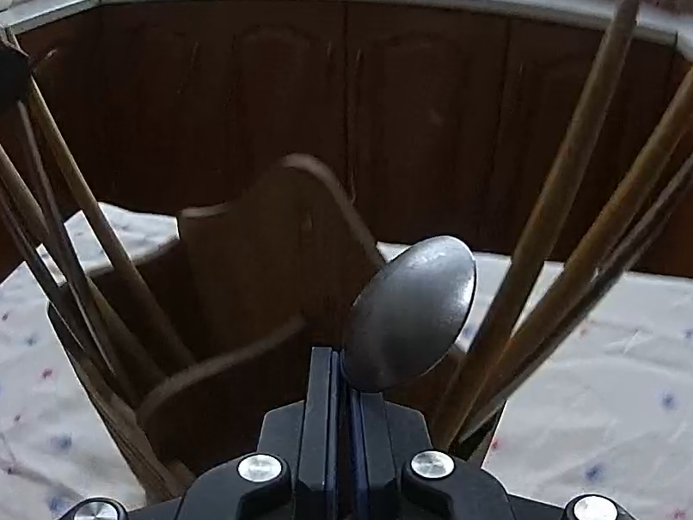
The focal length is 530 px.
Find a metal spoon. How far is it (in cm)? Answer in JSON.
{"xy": [407, 316], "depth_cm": 10.4}
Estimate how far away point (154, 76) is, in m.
1.236
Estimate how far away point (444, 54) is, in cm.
97.2
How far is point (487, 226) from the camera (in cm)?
111.6
